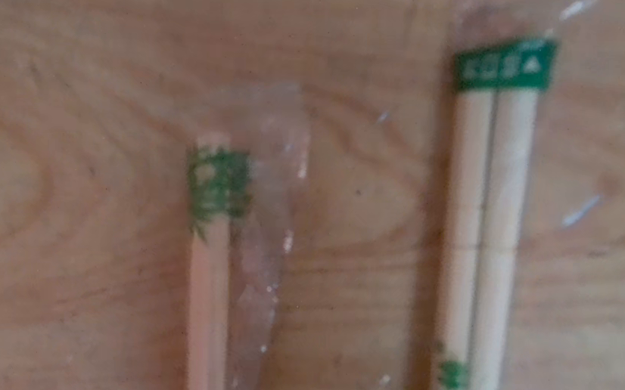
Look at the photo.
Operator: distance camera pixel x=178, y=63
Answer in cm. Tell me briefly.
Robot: Maybe 8.5 cm.
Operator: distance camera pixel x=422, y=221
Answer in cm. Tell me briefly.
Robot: Maybe 8.8 cm.
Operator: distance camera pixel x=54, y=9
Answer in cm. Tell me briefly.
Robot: Maybe 8.4 cm.
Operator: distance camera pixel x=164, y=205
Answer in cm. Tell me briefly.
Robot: Maybe 8.6 cm.
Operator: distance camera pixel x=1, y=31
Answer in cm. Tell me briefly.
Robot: Maybe 8.3 cm.
